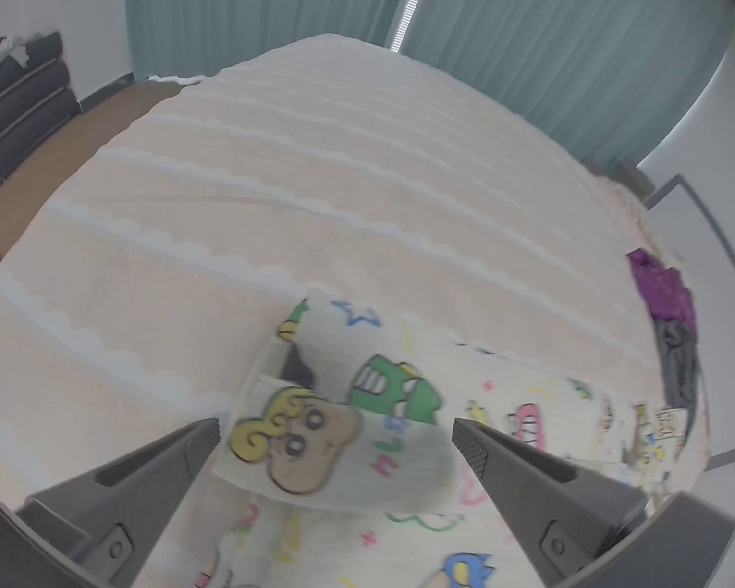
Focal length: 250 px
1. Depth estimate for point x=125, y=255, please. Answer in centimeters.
11.1 cm
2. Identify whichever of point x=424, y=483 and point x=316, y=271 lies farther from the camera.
point x=316, y=271
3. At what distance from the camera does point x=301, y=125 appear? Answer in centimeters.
23.9 cm
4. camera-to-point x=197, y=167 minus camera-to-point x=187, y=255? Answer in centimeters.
3.7 cm
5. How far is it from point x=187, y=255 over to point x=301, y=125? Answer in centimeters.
20.2 cm
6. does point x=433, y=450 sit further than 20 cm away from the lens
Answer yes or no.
no
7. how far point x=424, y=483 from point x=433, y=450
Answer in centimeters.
1.5 cm
